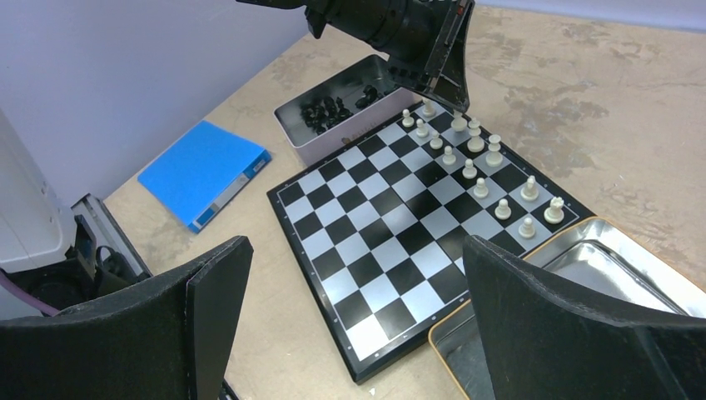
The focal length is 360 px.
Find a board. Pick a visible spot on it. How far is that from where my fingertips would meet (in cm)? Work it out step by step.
Where the fingertips would meet: at (355, 243), depth ≈ 15.0 cm
Board: at (378, 212), depth ≈ 42.7 cm
Forward = object depth - fingertip depth = 42.7 - 15.0 = 27.7 cm
Right of the fingertips ≈ 2.3 cm
Down from the fingertips ≈ -0.8 cm
Total distance = sqrt(forward^2 + right^2 + down^2) = sqrt(27.7^2 + 2.3^2 + (-0.8)^2) = 27.8 cm
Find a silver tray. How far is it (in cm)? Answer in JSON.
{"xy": [592, 254], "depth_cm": 33.8}
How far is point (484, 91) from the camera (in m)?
0.518
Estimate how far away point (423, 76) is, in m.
0.359
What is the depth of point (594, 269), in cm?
33.2
